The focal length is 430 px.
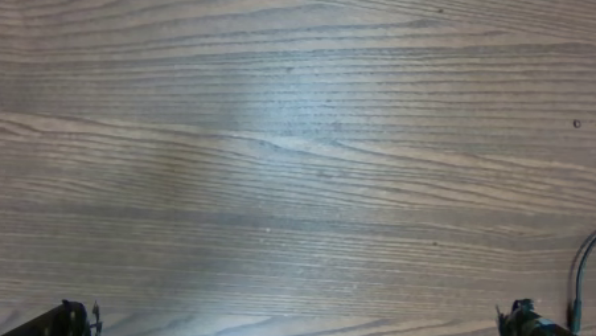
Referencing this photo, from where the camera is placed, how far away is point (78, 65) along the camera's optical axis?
354mm

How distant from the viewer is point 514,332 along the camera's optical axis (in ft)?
0.305

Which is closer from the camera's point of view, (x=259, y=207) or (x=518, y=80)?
(x=259, y=207)

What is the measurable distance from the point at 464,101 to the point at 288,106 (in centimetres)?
16.8

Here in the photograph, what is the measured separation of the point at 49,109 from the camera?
35.2 cm

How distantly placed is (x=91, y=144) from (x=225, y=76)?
0.410ft

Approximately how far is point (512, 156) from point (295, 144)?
0.214 meters

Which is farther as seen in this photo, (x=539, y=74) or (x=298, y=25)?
(x=539, y=74)

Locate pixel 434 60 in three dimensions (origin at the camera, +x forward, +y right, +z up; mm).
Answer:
(400, 127, 100)

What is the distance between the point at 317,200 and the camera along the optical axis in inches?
15.31

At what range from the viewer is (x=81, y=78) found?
0.355 m

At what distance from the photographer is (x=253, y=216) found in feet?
1.249

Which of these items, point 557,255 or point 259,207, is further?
point 557,255

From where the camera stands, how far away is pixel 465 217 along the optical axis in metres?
0.411

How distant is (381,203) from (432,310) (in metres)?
0.118

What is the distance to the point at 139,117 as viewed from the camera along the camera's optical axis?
363 millimetres

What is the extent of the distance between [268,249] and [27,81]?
24.3 centimetres

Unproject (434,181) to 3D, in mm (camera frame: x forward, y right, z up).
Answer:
(405, 129, -13)

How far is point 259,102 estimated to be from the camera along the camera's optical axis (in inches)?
14.86

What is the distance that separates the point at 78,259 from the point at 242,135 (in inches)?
6.81

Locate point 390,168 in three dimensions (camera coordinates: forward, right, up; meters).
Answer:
(0.398, 0.086, -0.001)
